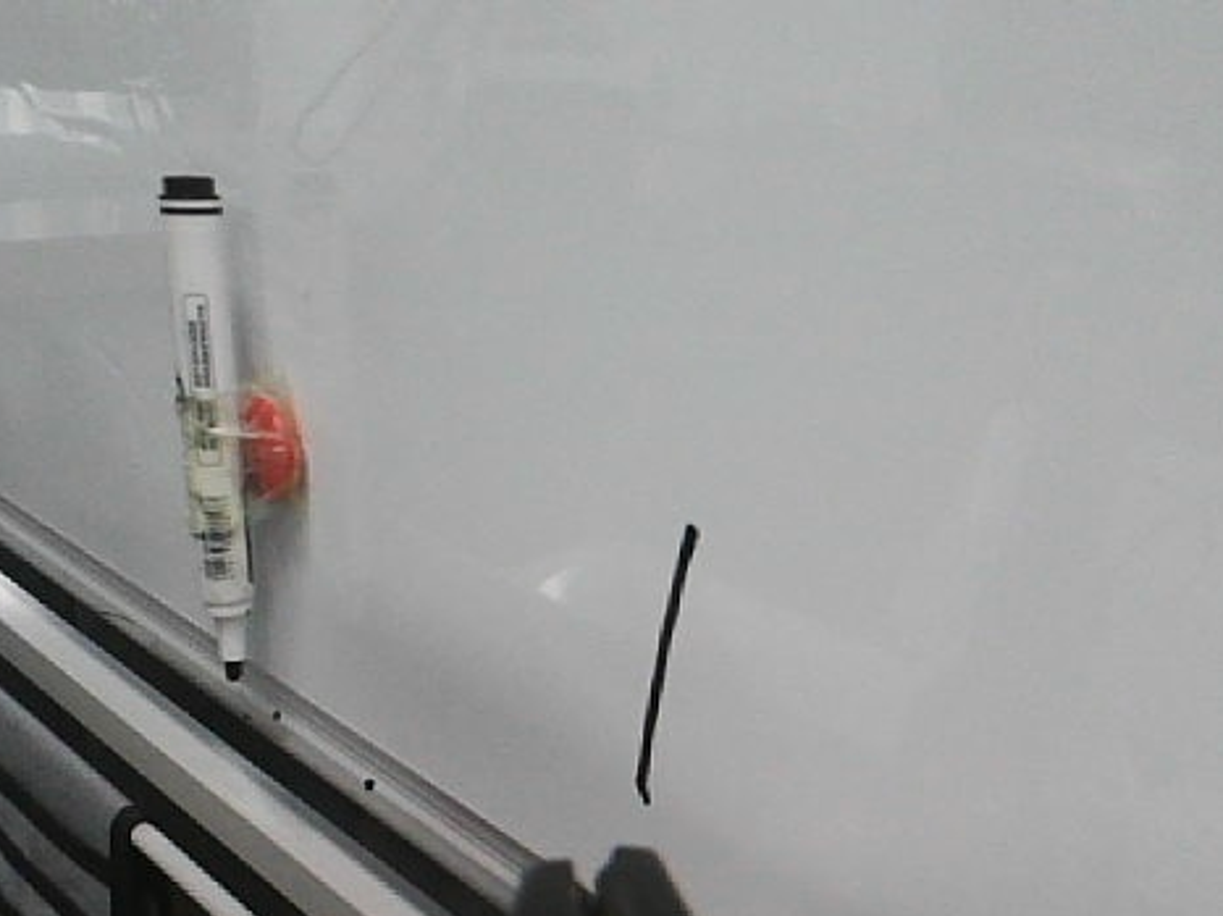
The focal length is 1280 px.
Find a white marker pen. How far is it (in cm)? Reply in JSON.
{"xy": [195, 221], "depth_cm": 33.5}
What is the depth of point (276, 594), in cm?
38.9
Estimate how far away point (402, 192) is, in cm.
30.5
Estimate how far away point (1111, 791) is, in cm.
21.4
